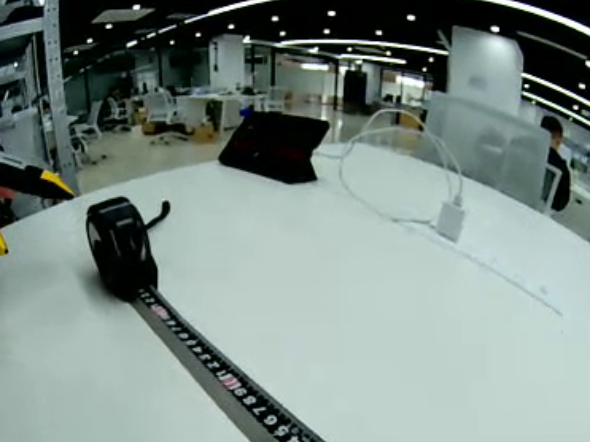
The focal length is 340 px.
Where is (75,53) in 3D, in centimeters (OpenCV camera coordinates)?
(-351.0, -323.5, 447.0)

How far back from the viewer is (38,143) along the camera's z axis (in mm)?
1064

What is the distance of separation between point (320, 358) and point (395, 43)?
6454 millimetres

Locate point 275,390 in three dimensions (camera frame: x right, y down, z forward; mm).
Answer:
(-10, 110, 201)

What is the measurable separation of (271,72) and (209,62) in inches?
43.82

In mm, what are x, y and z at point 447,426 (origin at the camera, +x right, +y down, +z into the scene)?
(111, 129, 181)

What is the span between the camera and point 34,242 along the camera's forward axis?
371 mm

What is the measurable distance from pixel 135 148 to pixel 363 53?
14.247 feet

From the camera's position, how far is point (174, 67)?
5.44 metres

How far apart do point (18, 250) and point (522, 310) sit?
64.6cm

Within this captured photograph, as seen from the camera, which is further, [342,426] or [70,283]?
[70,283]

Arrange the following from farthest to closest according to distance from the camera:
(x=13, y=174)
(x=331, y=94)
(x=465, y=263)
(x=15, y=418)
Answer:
(x=331, y=94) → (x=465, y=263) → (x=13, y=174) → (x=15, y=418)

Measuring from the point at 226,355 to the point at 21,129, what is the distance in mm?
1295

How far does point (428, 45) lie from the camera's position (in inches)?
198.20

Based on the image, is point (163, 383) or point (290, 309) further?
point (290, 309)

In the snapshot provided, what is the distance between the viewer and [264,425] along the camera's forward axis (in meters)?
0.17

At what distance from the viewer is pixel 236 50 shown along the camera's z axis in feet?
17.88

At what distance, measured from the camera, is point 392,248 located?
0.40 m

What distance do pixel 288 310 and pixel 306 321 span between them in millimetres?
20

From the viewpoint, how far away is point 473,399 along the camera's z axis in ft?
0.67

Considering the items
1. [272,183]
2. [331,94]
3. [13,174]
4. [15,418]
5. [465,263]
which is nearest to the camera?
[15,418]

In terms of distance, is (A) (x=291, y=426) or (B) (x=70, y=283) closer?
(A) (x=291, y=426)

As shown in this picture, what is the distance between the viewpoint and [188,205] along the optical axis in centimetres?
47.6
